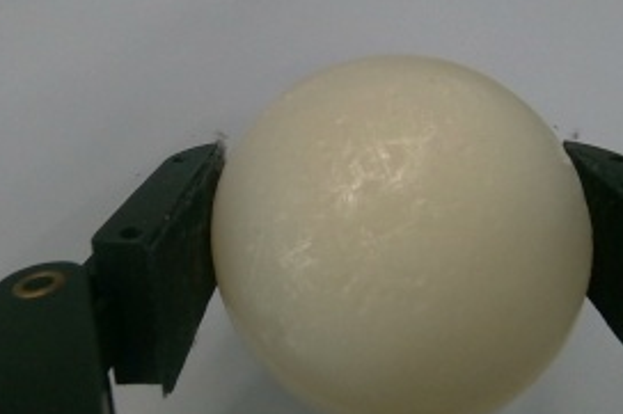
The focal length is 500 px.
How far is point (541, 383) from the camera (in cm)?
12.9
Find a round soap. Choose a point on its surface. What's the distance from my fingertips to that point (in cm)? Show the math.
Where the fingertips would meet: pixel (384, 175), depth ~ 11.2 cm
Round soap: pixel (401, 229), depth ~ 7.2 cm
Ahead = object depth - fingertip depth = 7.2 - 11.2 = -4.0 cm
Right of the fingertips ~ -0.1 cm
Down from the fingertips ~ 0.6 cm
Straight-line distance = sqrt(ahead**2 + right**2 + down**2) = sqrt((-4.0)**2 + (-0.1)**2 + 0.6**2) = 4.0 cm
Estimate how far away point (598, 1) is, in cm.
18.3
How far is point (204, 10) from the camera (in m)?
0.18
